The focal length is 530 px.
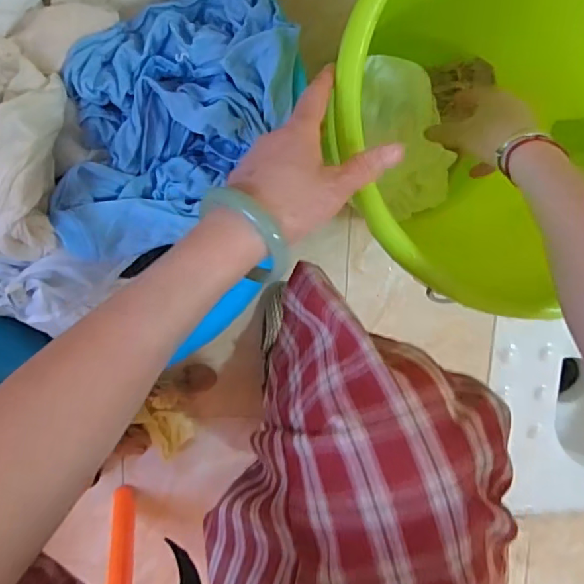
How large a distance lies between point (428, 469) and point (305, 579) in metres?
0.09

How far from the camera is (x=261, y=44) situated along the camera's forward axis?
0.43 meters

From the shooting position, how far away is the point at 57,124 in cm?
43.5

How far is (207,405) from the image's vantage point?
72.4 cm

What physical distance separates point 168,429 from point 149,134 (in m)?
0.41

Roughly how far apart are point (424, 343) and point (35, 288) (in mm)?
499

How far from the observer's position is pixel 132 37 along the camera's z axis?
461 millimetres

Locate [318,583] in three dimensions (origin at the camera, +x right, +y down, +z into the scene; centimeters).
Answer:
(1.2, 14.6, 28.3)

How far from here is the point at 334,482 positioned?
27.2 cm

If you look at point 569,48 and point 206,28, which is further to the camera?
point 569,48

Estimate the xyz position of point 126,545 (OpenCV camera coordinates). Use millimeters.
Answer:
(-208, 315, 670)

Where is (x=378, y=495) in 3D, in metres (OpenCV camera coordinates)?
(0.039, 0.095, 0.262)

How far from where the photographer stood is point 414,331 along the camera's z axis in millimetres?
731

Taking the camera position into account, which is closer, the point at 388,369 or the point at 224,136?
the point at 388,369

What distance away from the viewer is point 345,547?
27.2 centimetres

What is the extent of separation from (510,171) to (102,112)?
35.8 cm

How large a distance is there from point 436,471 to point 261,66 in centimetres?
34.1

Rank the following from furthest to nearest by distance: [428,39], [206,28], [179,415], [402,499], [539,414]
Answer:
[539,414] → [179,415] → [428,39] → [206,28] → [402,499]

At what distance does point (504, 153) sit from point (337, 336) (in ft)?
0.79

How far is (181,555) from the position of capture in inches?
20.52

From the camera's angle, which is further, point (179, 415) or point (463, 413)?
point (179, 415)

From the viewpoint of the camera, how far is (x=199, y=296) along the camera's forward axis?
0.903 feet

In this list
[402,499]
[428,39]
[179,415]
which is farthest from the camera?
[179,415]
